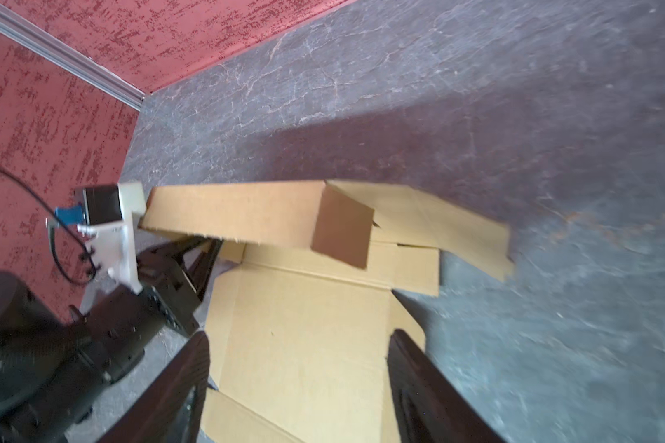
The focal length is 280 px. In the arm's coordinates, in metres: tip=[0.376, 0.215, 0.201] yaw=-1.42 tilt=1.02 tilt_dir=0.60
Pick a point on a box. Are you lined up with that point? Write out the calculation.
Box: pixel (328, 242)
Going straight down, the gripper lands at: (419, 329)
Offset right in the image ≈ -0.010 m
Offset up in the image ≈ 0.044 m
Image right, in the arm's axes = (cos(yaw), sin(yaw)) = (cos(-1.42), sin(-1.42)) = (0.150, -0.989)
Image up, in the arm's axes = (-sin(yaw), cos(yaw)) = (0.989, 0.150)
Move = offset right × image right + offset up × image up = -0.010 × (0.150, -0.989) + 0.044 × (0.989, 0.150) = (0.042, 0.016) m
New position = tip + move = (0.376, 0.215) + (0.042, 0.016) = (0.418, 0.231) m
Length of the move = √(0.042² + 0.016²) = 0.045 m
Lined up (within 0.02 m)? 0.045 ≥ 0.02, so no
